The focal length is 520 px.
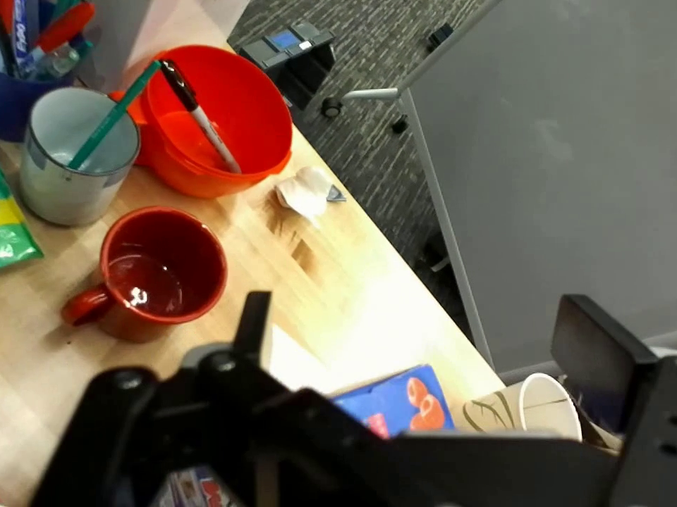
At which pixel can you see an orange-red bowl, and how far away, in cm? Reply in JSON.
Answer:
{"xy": [264, 120], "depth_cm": 50.8}

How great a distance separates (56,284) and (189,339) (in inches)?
4.45

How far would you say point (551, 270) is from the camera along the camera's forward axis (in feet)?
5.201

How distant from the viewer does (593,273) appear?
1.473m

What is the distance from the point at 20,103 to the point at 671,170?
4.601 ft

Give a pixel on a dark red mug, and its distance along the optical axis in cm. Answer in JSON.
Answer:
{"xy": [161, 275], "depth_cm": 44.1}

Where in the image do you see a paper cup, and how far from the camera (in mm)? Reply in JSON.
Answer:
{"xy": [549, 408], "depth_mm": 546}

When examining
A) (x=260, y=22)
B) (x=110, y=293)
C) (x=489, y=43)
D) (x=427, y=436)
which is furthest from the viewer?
(x=260, y=22)

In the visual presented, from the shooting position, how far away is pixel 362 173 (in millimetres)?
2137

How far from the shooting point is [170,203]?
1.587ft

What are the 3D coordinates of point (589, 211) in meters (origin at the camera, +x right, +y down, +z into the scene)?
(0.703, -0.118, 1.476)

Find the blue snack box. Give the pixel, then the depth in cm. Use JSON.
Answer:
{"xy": [394, 402], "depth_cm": 21.9}

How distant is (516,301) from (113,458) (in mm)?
1735

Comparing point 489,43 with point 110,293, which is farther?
point 489,43

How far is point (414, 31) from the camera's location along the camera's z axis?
9.349ft

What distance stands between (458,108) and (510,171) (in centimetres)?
34.5

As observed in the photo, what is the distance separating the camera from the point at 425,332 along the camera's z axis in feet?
1.993

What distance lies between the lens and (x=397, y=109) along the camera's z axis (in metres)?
2.458

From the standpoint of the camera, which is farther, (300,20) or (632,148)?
(300,20)

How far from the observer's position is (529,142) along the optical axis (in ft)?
5.392

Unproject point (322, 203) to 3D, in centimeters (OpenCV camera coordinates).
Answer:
(-1.7, -5.3, 55.1)

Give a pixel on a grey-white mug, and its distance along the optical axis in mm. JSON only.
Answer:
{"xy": [70, 183], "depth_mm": 354}
